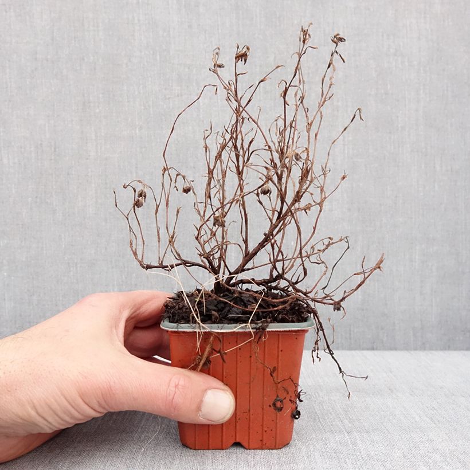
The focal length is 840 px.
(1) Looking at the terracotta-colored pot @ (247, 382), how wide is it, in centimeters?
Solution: about 8.2 centimeters
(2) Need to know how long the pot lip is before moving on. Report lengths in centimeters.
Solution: about 9.0 centimeters
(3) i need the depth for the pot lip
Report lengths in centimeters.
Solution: about 49.3 centimeters
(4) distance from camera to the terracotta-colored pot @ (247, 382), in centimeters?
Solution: about 50.8 centimeters
